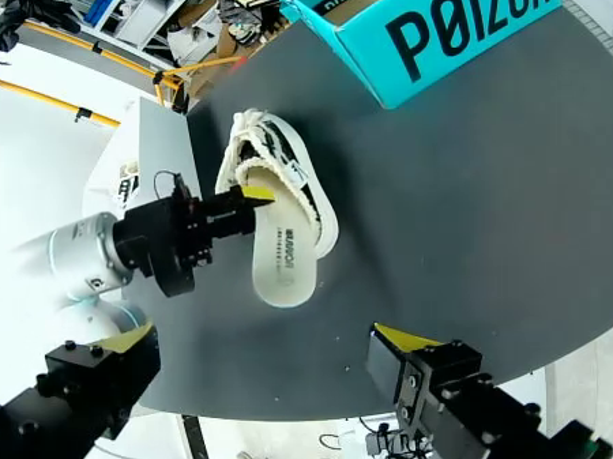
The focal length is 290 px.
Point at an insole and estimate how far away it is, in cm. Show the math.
Pixel: (285, 260)
Edges: (254, 238), (312, 236)
Span in the image = √((312 - 254)² + (238 - 236)²) = 58 px
Real span ≈ 6.3 cm
Distance = focal length · real span / span in the image = 290 · 6.3 / 58 = 31.5 cm
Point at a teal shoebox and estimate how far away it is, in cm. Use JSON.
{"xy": [391, 27], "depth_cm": 21.0}
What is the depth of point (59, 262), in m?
0.267
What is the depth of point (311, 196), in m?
0.324
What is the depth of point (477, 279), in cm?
23.4
